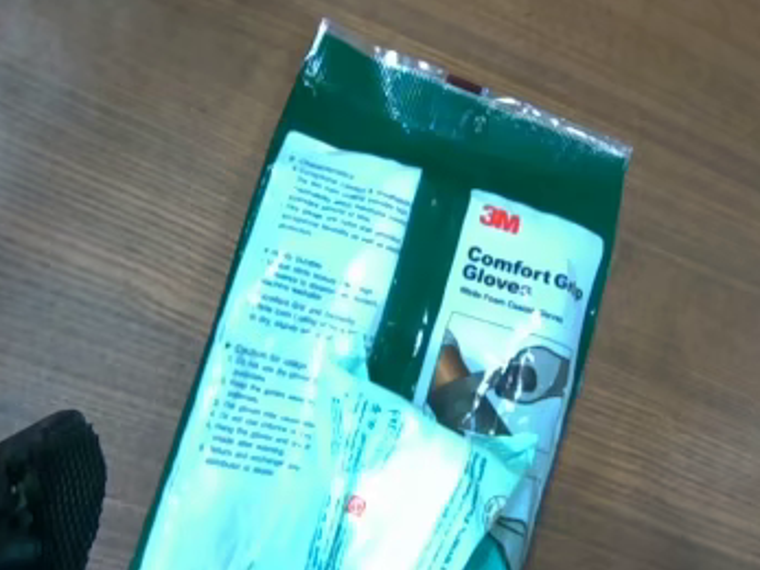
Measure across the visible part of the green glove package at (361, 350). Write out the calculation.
Real size ≈ 12.9 cm
Edge pixels: (222, 304), (565, 418)
Size in pixels = √((565 − 222)² + (418 − 304)²) = 361 px
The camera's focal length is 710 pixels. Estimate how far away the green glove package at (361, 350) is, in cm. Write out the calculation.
Distance from the camera = focal length × real size / size in pixels = 710 × 12.9 / 361 = 25.4 cm
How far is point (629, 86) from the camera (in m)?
0.32
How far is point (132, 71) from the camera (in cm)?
25.4
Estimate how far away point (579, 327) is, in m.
0.27
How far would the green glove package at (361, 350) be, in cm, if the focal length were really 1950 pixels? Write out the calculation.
Distance from the camera = focal length × real size / size in pixels = 1950 × 12.9 / 361 = 69.7 cm
